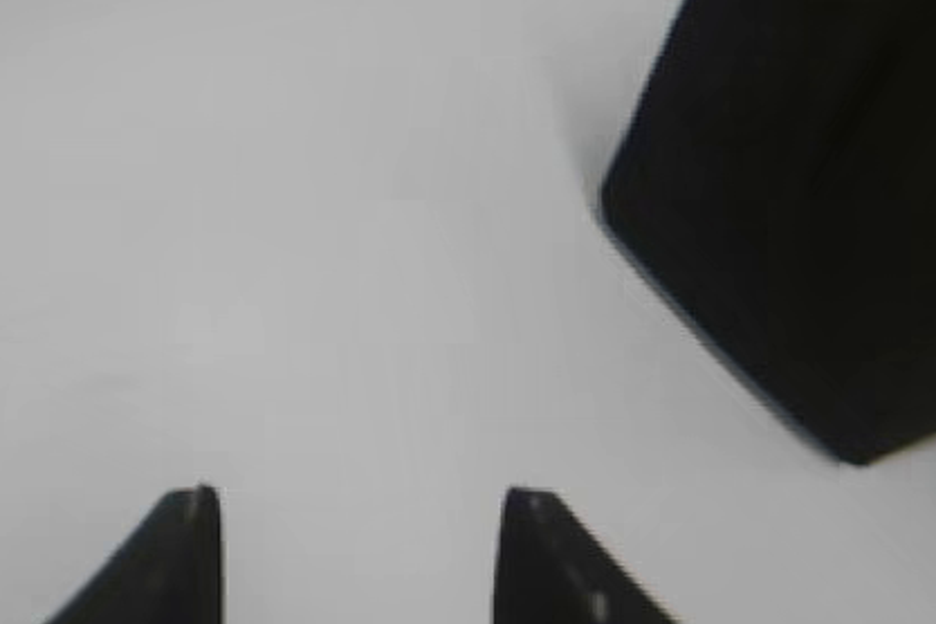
[request] What lateral offset do the fingertips have to make up to be aligned with the bag near 876,151?
[reply] right by 167 millimetres
[request] What forward advance puts the fingertips level with the bag near 876,151?
[reply] roughly 247 millimetres
